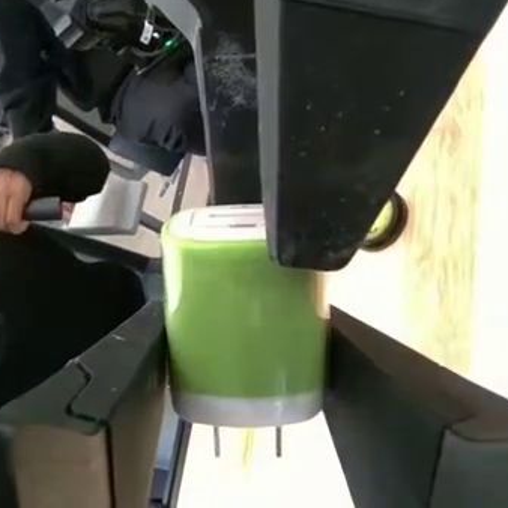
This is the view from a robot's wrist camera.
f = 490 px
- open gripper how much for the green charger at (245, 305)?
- 3.0cm
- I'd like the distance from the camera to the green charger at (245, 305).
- 8.3cm
